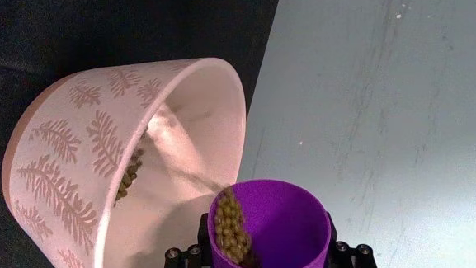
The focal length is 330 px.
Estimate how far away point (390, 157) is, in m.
0.669
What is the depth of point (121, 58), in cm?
21.0
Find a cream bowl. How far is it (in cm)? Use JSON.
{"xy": [104, 180], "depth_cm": 11.1}
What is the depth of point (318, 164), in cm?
71.0
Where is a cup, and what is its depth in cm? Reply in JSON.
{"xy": [268, 237], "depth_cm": 16.8}
